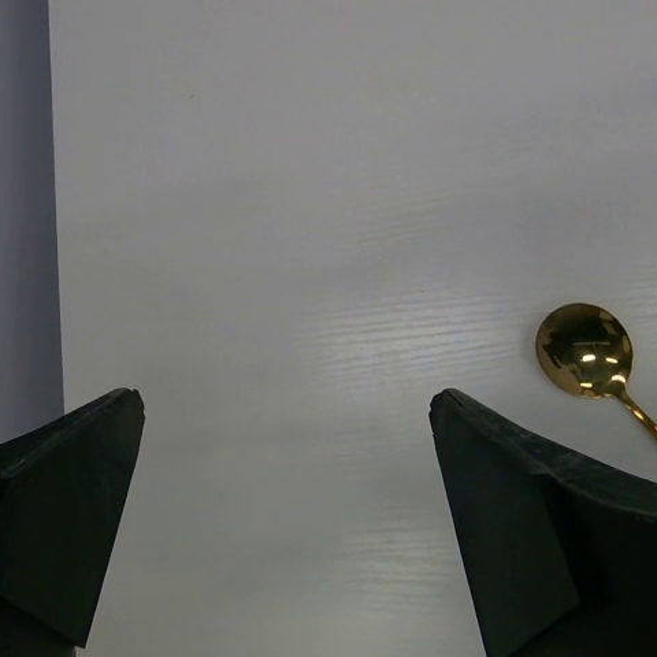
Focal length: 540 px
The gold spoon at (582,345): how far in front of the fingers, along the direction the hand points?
Looks like 6.2 cm.
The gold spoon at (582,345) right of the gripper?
Yes
